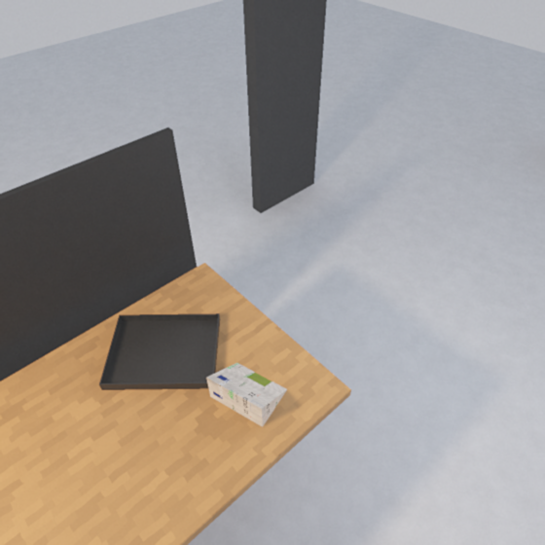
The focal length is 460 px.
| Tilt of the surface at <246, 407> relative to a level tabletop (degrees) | 90 degrees |
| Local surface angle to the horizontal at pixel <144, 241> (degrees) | 90 degrees |
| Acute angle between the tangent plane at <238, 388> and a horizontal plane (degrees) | 37 degrees |
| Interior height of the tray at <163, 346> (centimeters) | 2.3 cm |
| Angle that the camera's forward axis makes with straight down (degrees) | 44 degrees |
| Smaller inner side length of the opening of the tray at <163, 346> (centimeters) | 20.6 cm |
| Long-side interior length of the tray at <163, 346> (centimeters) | 26.5 cm |
